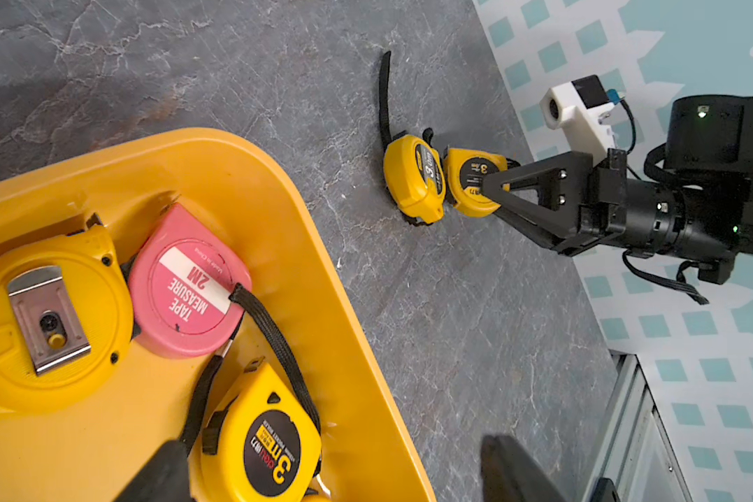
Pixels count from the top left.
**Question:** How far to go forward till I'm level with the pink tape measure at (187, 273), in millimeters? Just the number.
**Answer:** 122

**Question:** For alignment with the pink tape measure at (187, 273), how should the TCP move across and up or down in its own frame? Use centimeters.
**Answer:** left 6.8; down 3.9

